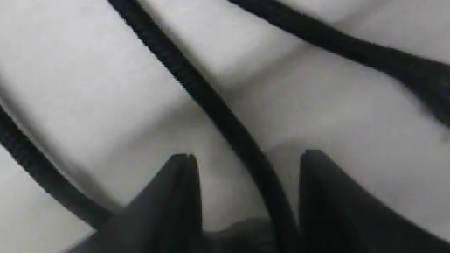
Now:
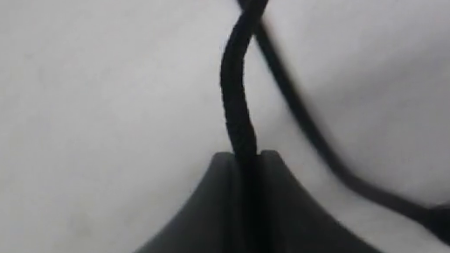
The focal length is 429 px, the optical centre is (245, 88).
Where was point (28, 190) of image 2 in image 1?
out of view
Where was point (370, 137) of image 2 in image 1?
[111, 157]
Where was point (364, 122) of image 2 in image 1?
[100, 139]
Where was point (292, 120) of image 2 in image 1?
[2, 144]
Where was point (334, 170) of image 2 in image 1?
[72, 206]
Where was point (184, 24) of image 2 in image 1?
out of view
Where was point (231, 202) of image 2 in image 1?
on the gripper
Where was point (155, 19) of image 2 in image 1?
out of view
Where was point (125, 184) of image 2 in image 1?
out of view
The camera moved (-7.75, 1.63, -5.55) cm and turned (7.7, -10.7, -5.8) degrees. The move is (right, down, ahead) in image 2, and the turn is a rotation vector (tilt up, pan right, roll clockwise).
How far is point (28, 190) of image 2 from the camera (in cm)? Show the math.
In image 1: out of view, so can't triangulate
Estimated depth ≈ 26.7 cm
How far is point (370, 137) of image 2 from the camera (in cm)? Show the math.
In image 1: (111, 157)
Lens distortion: small
With the camera's turn undone = (111, 157) rotated by (-7.7, 10.7, 5.8) degrees = (183, 204)
Disparity in x = 183 − 370 = -187 px
Pixels from centre = 183 − 245 = -62 px
Depth = (focal length × move right − pixels from centre × move ahead) / disparity = (429 × (-7.75) − (-62) × (-5.55)) / (-187) = (-3324.75 − 344.1) / (-187) = -3668.85 / (-187) = 19.6 cm
